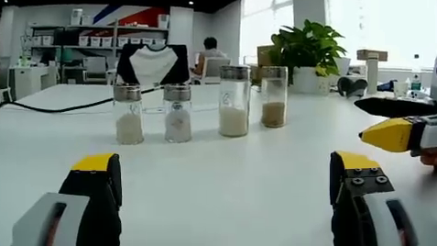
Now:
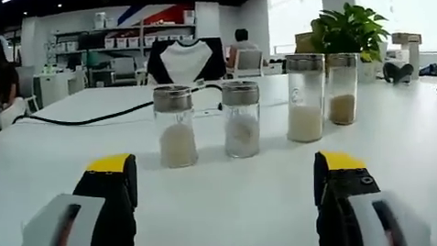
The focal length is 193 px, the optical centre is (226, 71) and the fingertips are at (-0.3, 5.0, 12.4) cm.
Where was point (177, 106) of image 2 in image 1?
[129, 97]
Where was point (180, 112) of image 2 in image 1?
[132, 102]
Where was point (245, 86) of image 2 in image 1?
[181, 87]
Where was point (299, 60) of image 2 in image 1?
[227, 70]
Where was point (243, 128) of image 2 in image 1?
[177, 119]
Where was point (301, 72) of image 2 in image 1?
[229, 80]
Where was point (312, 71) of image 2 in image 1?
[238, 79]
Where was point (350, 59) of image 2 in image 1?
[280, 71]
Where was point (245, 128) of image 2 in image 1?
[178, 118]
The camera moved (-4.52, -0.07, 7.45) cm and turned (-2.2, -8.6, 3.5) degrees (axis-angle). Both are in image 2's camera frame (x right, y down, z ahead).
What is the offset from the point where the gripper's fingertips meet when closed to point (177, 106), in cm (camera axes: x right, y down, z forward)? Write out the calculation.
Match in image 1: (129, 97)
Lens distortion: too large to triangulate
Depth ≈ 19.0 cm
Right of the camera ≈ -5.1 cm
Down from the camera ≈ 3.5 cm
From the fingertips = (right, down, depth) - fingertips = (-5.1, 3.5, 19.0) - (-0.3, 5.0, 12.4) = (-4.8, -1.5, 6.6) cm
Would closing now pinch that exact spot? no
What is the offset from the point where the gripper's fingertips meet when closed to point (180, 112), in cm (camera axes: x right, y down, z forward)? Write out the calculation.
Match in image 1: (132, 102)
Lens distortion: too large to triangulate
Depth ≈ 19.1 cm
Right of the camera ≈ -4.7 cm
Down from the camera ≈ 4.2 cm
From the fingertips = (right, down, depth) - fingertips = (-4.7, 4.2, 19.1) - (-0.3, 5.0, 12.4) = (-4.4, -0.8, 6.7) cm
Would closing now pinch that exact spot? no
